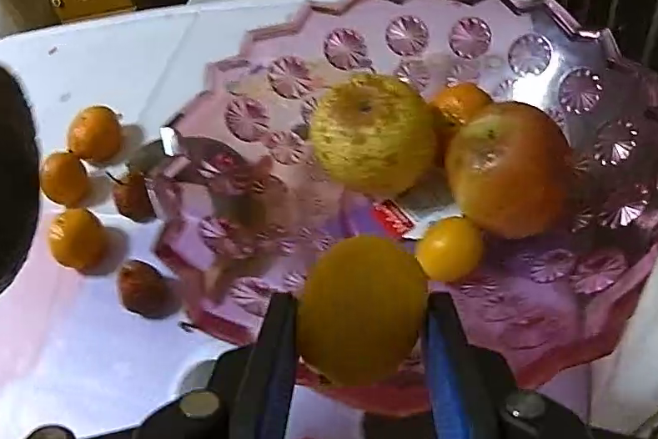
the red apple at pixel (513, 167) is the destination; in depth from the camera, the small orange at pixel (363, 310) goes farther
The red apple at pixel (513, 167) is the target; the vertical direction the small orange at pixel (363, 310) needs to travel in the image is up.
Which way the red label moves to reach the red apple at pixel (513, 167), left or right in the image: right.
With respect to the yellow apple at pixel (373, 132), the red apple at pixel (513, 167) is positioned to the right in the frame.
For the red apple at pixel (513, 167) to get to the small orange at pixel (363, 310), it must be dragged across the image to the left.
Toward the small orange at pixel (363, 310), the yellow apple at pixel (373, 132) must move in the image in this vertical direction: down.
